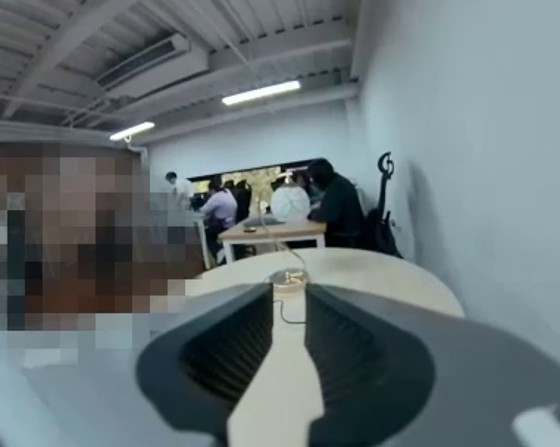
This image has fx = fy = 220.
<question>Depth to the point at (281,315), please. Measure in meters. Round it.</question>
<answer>Close to 0.64 m.</answer>
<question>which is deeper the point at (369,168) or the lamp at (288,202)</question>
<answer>The point at (369,168) lies farther out.</answer>
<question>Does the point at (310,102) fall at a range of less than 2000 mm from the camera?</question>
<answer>No.</answer>
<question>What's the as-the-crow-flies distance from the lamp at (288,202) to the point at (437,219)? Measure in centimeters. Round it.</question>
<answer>It comes to 106 cm.</answer>
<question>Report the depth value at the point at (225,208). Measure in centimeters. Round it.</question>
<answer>Close to 294 cm.</answer>
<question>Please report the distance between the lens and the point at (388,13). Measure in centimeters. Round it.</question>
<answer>It's roughly 105 cm from the lens.</answer>
